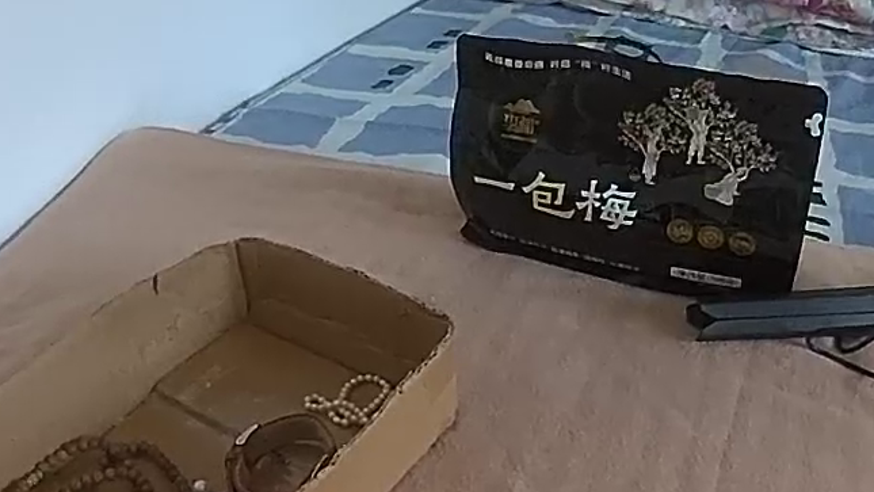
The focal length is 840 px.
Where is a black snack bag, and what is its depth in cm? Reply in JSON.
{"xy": [607, 164], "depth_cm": 51.7}
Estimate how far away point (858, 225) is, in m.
0.675
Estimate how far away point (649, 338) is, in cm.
51.1
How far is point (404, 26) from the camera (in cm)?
105.1
